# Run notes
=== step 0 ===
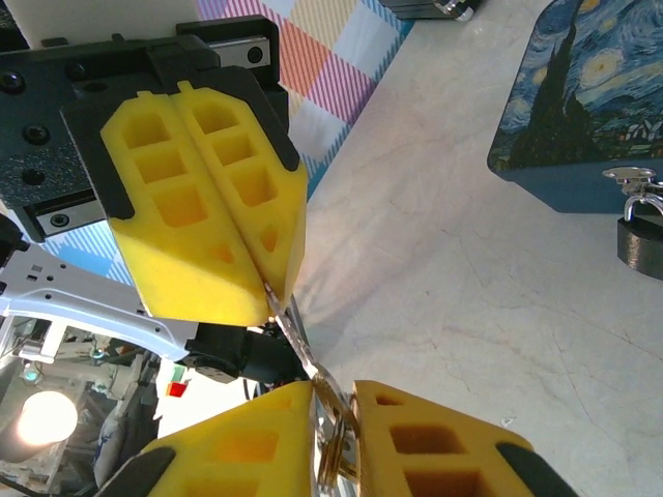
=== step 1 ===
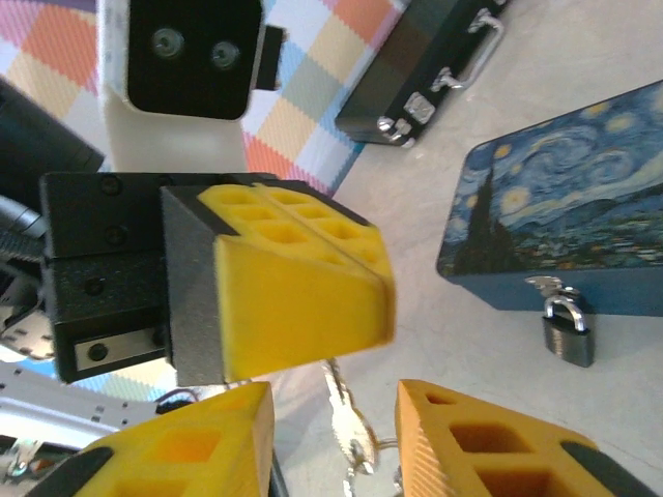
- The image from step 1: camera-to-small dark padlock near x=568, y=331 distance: 266 mm
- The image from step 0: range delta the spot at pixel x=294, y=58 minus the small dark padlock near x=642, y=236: 463 mm
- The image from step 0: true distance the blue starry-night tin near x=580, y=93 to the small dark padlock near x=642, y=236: 87 mm
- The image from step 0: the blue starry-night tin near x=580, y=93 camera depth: 229 mm
